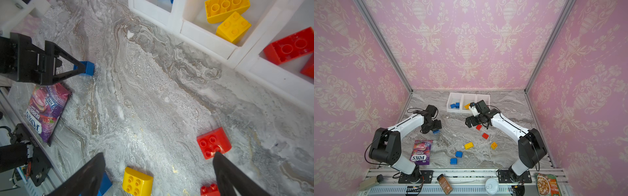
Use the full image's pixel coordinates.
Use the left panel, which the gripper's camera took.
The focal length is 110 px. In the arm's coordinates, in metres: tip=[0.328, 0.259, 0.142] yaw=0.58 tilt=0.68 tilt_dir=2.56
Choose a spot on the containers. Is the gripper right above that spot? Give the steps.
Containers: pixel (207, 40)
Spot straight below the gripper: (176, 132)
Offset right in the image ≈ 0.058 m
Offset up in the image ≈ 0.142 m
Image right, in the arm's axes = (cos(yaw), sin(yaw)) = (cos(0.58), sin(0.58)) = (0.836, 0.548)
Image up, in the arm's axes = (-sin(yaw), cos(yaw)) = (-0.548, 0.836)
Move = offset right × image right + offset up × image up = 0.058 × (0.836, 0.548) + 0.142 × (-0.548, 0.836) = (-0.029, 0.150) m
Target = tip + move = (0.328, 0.259) + (-0.029, 0.150) = (0.299, 0.409) m
Distance to move = √((-0.029)² + 0.150²) = 0.153 m
Lined up (within 0.02 m)? 0.153 ≥ 0.02, so no
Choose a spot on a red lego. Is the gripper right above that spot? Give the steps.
Red lego: pixel (213, 143)
Spot straight below the gripper: (176, 132)
Offset right in the image ≈ 0.061 m
Offset up in the image ≈ -0.010 m
Image right, in the arm's axes = (cos(yaw), sin(yaw)) = (cos(0.58), sin(0.58)) = (0.836, 0.548)
Image up, in the arm's axes = (-sin(yaw), cos(yaw)) = (-0.548, 0.836)
Move = offset right × image right + offset up × image up = 0.061 × (0.836, 0.548) + (-0.010) × (-0.548, 0.836) = (0.056, 0.025) m
Target = tip + move = (0.328, 0.259) + (0.056, 0.025) = (0.384, 0.284) m
Distance to move = √(0.056² + 0.025²) = 0.061 m
Lined up (within 0.02 m)? 0.061 ≥ 0.02, so no
